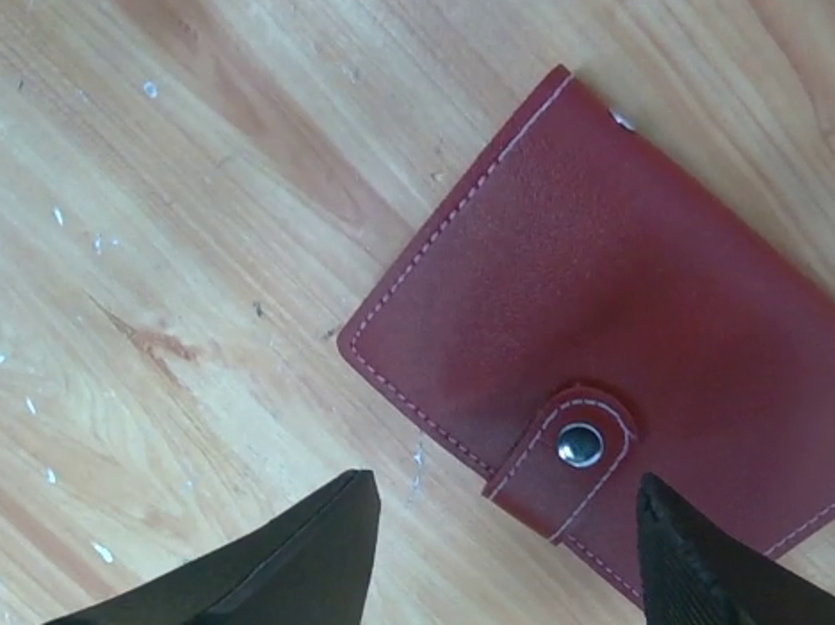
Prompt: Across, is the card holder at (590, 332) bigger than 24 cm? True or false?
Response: False

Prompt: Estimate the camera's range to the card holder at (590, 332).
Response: Its depth is about 15.3 cm.

